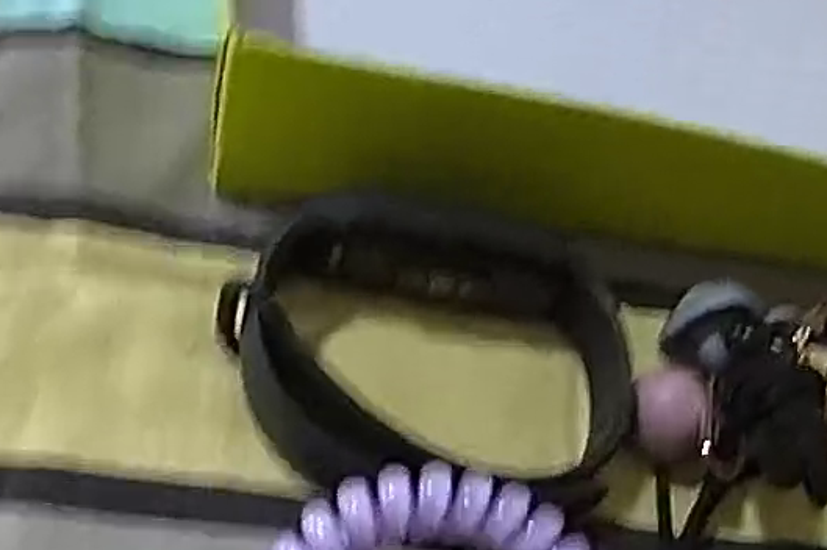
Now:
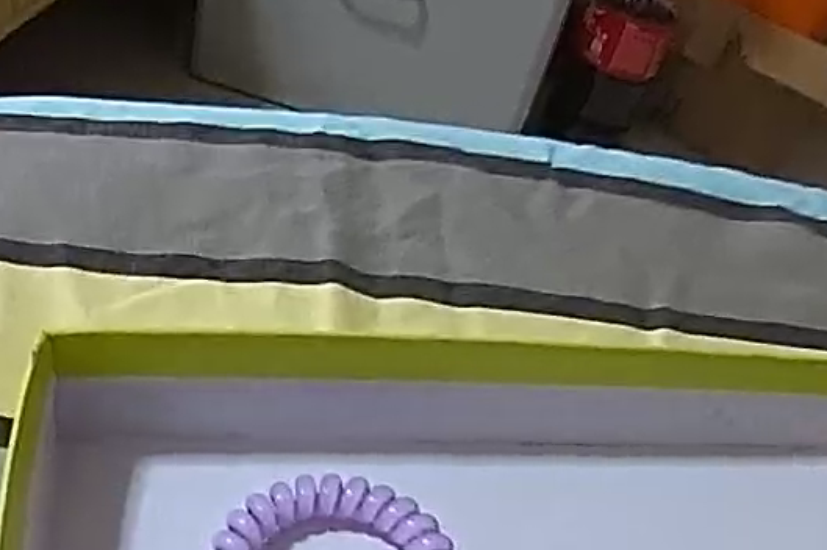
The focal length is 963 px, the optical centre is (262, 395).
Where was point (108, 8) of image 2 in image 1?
out of view
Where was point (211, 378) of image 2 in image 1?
out of view
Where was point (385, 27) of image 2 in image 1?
out of view
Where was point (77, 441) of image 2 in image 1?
out of view
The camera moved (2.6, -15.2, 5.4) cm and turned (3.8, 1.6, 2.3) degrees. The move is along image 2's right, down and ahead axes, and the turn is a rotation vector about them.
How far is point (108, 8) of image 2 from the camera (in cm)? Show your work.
In image 1: out of view, so can't triangulate
Depth by eye ≈ 110.6 cm
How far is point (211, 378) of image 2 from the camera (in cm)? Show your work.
In image 1: out of view, so can't triangulate
Depth by eye ≈ 19.1 cm
